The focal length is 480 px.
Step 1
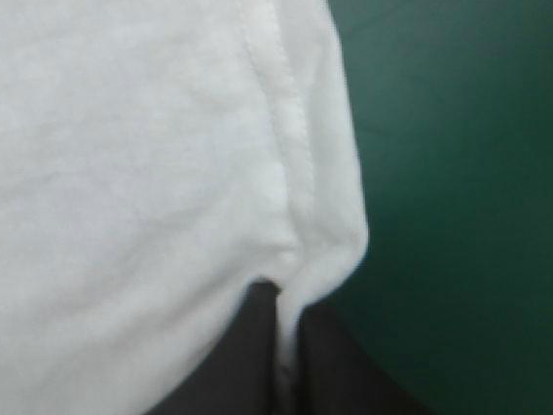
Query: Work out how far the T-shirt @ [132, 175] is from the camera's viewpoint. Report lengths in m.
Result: Around 0.109m.
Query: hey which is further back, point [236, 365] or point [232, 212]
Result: I think point [232, 212].
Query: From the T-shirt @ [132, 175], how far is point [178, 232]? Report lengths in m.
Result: About 0.017m apart.
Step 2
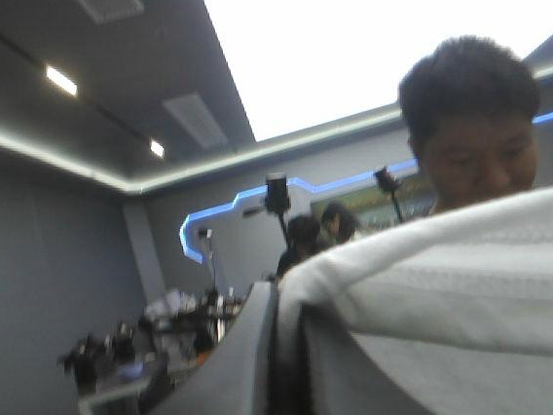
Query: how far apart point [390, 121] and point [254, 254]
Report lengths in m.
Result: roughly 1.807m
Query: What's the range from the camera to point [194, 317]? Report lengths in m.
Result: I'd say 2.345m.
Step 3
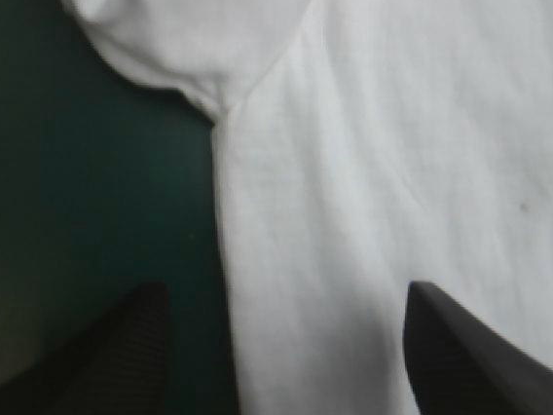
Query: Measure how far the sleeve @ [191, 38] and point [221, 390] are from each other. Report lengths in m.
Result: Somewhere around 0.092m.
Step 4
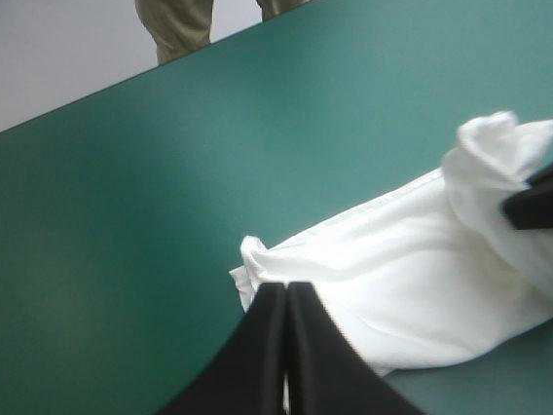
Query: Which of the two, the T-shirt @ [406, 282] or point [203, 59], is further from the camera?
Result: Point [203, 59] is deeper.
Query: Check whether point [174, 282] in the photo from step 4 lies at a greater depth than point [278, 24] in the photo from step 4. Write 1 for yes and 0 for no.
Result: 0
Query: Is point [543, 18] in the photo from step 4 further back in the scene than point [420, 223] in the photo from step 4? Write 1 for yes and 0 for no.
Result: 1
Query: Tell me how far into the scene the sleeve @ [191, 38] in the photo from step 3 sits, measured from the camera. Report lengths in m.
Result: Around 0.124m.
